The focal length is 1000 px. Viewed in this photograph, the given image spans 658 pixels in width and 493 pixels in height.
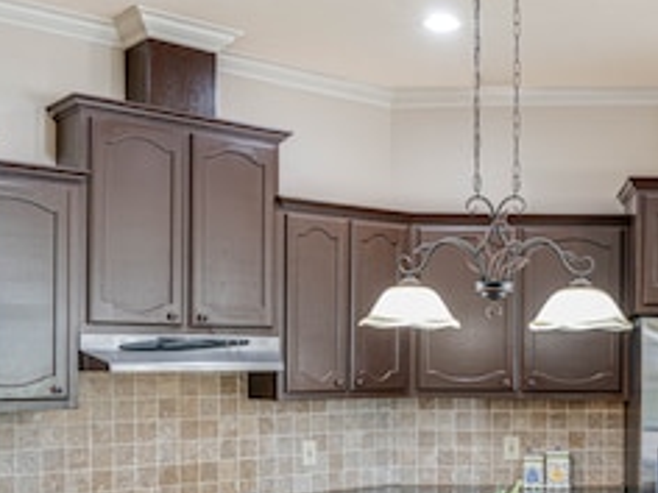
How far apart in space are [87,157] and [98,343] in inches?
28.4

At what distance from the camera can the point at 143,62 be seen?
4.46 metres

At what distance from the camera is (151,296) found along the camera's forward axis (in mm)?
4158

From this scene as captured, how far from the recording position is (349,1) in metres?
4.11

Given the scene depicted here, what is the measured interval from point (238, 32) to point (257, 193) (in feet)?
2.31

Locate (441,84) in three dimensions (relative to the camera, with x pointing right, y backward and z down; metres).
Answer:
(0.60, -5.24, -0.84)

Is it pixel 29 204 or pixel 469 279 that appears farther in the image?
pixel 469 279

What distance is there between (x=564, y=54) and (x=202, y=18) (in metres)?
1.61

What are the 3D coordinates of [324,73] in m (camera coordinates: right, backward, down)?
(0.00, -5.12, -0.85)

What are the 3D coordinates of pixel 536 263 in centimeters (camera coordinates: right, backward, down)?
(102, -480, 8)

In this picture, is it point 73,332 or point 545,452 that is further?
point 545,452

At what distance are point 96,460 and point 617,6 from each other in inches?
111

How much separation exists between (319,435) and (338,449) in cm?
13

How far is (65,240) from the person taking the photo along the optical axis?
3.99 metres

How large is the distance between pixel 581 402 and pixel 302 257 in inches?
61.8

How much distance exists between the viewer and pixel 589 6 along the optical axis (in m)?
3.96

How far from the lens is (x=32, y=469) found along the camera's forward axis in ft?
13.6

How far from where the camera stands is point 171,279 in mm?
4209

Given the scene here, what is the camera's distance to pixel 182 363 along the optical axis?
414cm

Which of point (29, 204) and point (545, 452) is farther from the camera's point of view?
point (545, 452)

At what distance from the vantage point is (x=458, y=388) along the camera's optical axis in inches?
189
